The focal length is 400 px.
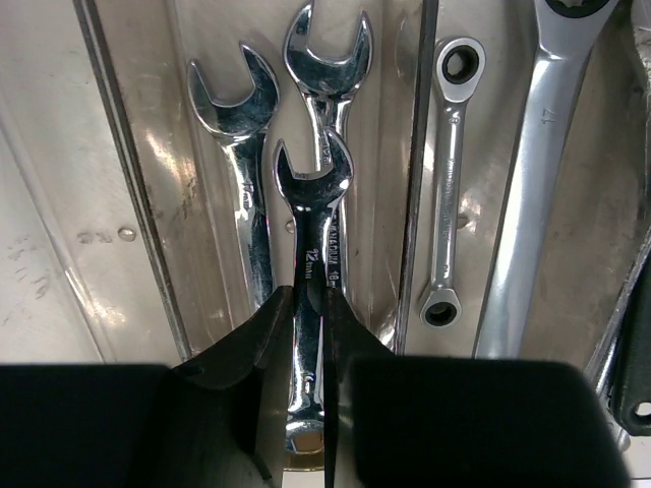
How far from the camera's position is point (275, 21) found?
0.140 m

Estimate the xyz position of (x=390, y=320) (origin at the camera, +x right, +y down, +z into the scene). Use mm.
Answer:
(36, 37, 211)

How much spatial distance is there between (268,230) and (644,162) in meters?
0.145

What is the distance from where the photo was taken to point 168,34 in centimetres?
14.2

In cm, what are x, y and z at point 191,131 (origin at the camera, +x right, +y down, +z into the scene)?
(-5.3, -4.8, 16.0)

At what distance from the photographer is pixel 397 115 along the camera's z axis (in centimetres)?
15.8

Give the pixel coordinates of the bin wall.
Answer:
(419,153)

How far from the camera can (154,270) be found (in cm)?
19.3

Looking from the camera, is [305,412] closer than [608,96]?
No

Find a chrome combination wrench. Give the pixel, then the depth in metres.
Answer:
(313, 203), 0.144 metres

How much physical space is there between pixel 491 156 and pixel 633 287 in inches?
2.88

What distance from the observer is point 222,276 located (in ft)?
0.645

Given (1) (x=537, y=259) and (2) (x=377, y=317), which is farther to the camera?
(2) (x=377, y=317)

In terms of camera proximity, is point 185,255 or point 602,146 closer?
point 602,146

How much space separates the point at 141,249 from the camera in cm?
18.9

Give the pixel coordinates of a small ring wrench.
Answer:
(450, 183)

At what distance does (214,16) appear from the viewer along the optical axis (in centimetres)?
14.0

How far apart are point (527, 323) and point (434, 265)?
4.8cm

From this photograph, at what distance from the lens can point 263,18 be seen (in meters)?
0.140

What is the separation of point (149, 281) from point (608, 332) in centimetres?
20.8
